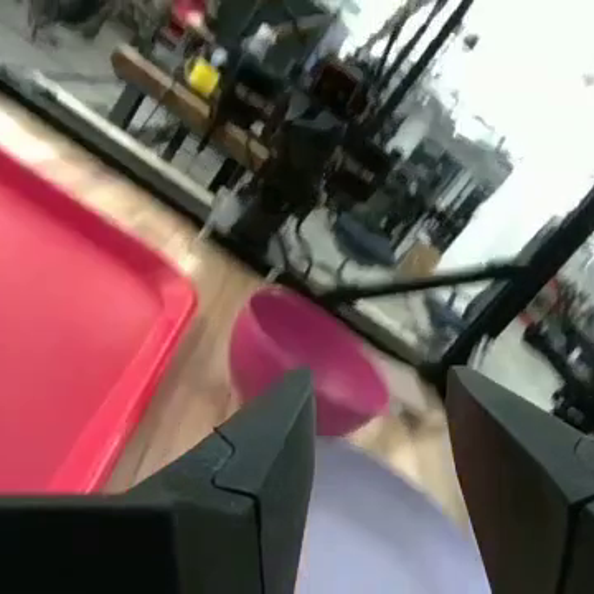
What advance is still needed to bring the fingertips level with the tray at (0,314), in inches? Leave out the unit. 8.6
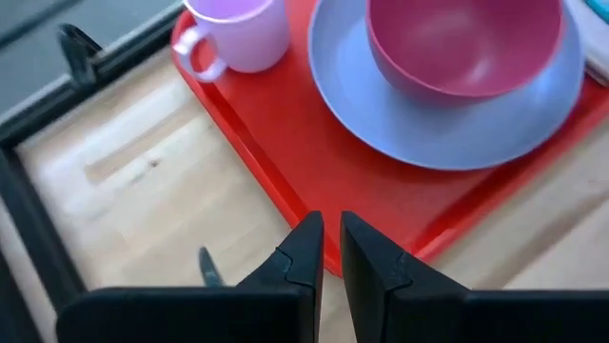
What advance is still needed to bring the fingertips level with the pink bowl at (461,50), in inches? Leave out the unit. 8.7
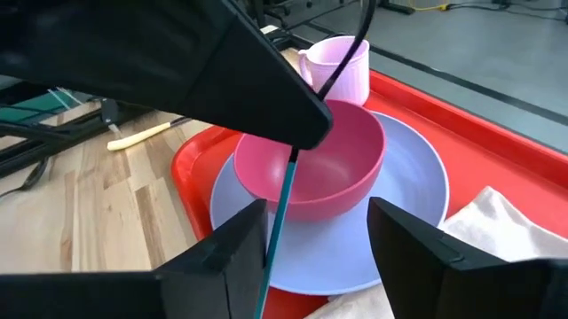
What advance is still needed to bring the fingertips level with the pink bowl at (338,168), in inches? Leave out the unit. 8.2
